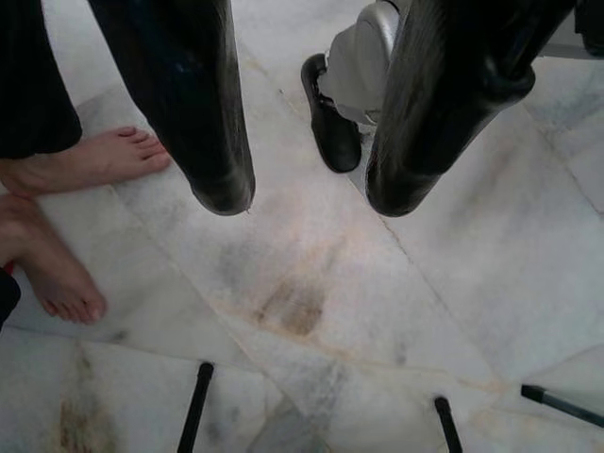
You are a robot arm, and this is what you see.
Input: Quick one: depth of point (237,423)? Reply in plain English.
Output: About 643 mm.
Input: Quick one: depth of point (502,147)? Reply in plain English.
Output: About 641 mm.
Input: Quick one: depth of point (282,329)? Reply in plain English.
Output: About 642 mm.
Input: Quick one: depth of point (502,328)? Reply in plain English.
Output: About 661 mm.
Input: Quick one: depth of point (304,241)? Reply in plain English.
Output: About 635 mm.
Input: Quick one: depth of point (290,33)? Reply in plain English.
Output: About 607 mm.
